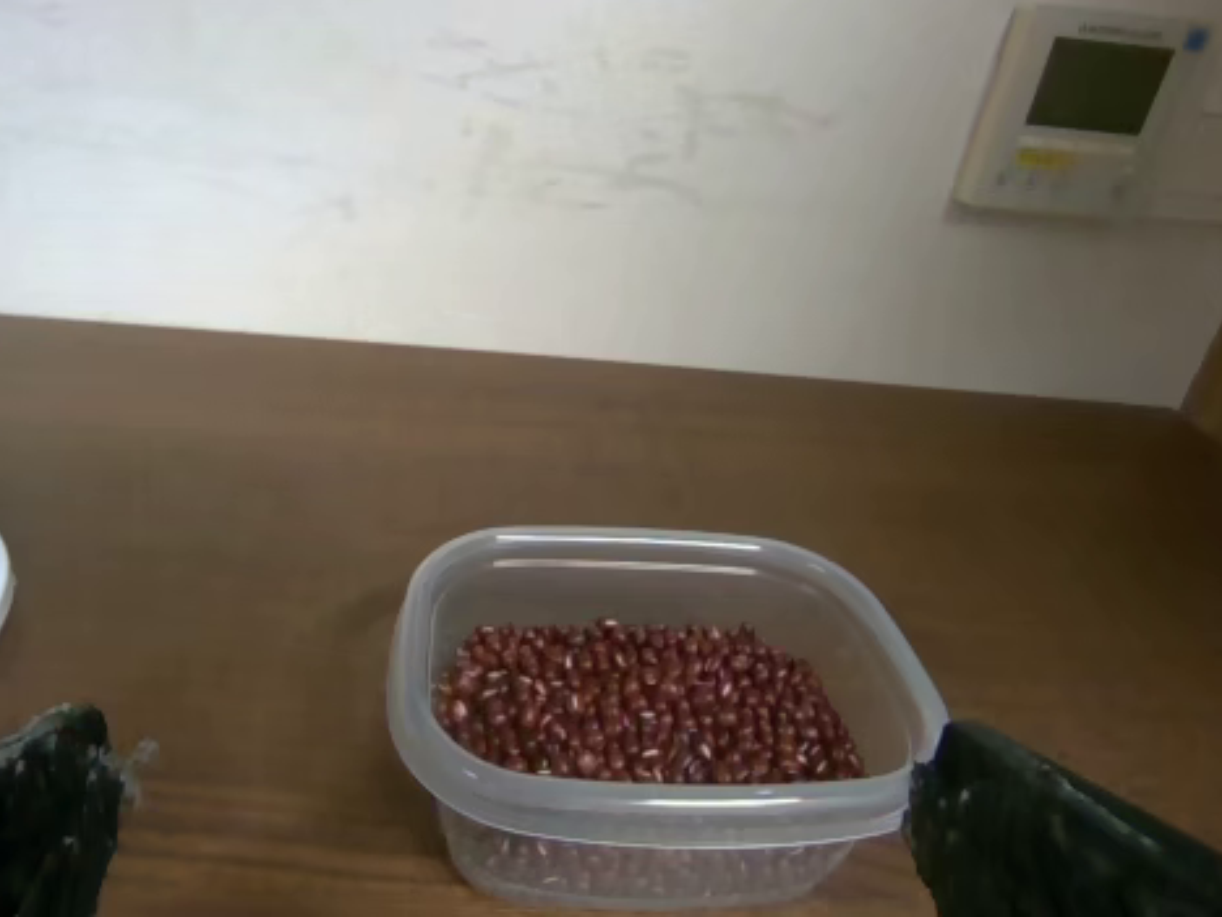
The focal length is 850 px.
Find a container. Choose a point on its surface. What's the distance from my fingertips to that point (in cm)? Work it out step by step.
Where the fingertips would meet: at (526, 757), depth ≈ 9.5 cm
Container: at (562, 842), depth ≈ 23.1 cm
Forward = object depth - fingertip depth = 23.1 - 9.5 = 13.6 cm
Right of the fingertips ≈ 1.0 cm
Down from the fingertips ≈ 7.3 cm
Straight-line distance = sqrt(forward^2 + right^2 + down^2) = sqrt(13.6^2 + 1.0^2 + 7.3^2) = 15.5 cm
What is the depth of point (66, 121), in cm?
54.0
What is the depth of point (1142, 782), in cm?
32.5
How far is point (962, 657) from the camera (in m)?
0.38
